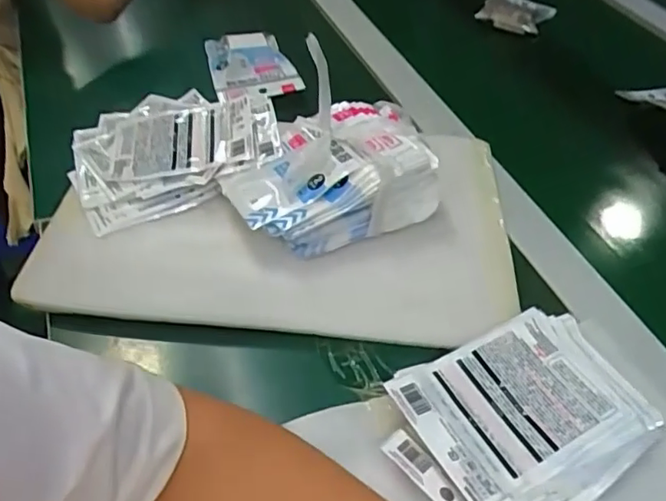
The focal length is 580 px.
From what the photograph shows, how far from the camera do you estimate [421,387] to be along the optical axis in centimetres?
39.3

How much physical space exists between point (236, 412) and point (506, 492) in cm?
17.1

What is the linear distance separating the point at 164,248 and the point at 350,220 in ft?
0.523

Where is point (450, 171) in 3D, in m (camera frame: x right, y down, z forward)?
(0.112, -0.075, 0.551)

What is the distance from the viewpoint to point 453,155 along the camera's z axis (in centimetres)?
57.8

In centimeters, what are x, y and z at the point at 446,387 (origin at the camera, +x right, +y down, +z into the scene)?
(7.8, 9.5, 40.0)

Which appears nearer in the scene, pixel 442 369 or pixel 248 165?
pixel 442 369

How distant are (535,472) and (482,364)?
0.079 meters

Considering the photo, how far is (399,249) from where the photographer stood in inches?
19.38

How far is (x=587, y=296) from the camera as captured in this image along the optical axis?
47.4 cm

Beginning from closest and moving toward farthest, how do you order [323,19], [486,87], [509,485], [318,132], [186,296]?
[509,485], [186,296], [318,132], [323,19], [486,87]

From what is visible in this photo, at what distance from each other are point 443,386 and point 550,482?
8.8 centimetres

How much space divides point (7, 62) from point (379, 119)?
0.541 m

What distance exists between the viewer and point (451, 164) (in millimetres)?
570

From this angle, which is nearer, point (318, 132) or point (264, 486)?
point (264, 486)

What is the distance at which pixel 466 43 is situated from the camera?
2.806ft

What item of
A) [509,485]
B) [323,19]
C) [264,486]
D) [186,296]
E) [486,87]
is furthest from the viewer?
[486,87]

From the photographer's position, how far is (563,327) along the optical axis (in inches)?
17.50

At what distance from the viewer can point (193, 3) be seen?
1.040 m

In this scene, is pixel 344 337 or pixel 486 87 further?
pixel 486 87

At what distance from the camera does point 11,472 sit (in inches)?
9.47

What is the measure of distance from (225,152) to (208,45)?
0.228 meters

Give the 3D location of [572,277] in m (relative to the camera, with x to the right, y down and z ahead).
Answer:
(0.201, 0.022, 0.485)
